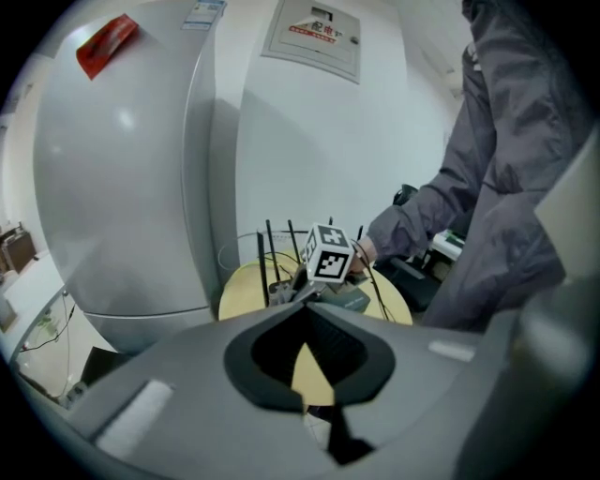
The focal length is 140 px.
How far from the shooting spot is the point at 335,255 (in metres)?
0.216

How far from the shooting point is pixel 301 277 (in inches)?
12.62

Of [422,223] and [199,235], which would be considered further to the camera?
[199,235]

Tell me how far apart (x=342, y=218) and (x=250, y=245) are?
0.480m

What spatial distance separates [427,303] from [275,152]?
1207 millimetres

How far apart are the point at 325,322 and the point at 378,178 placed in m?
0.830

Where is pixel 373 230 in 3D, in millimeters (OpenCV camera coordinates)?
(137, -17, 255)

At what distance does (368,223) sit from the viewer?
787 millimetres

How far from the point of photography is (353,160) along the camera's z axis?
0.613 metres

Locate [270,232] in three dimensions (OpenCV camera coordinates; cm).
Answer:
(-7.7, -1.5, 33.7)

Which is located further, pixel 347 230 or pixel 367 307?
pixel 347 230

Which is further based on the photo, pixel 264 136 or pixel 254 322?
pixel 264 136

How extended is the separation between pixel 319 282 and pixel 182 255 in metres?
0.308

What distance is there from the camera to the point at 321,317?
0.085 meters

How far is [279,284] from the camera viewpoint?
37.8 centimetres

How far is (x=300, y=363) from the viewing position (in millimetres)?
226

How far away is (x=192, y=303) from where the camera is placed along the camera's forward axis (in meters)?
0.315

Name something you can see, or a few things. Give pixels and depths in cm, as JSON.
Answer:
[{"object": "router", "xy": [349, 300], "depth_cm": 34.2}, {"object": "round table", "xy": [242, 286], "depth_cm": 40.3}]
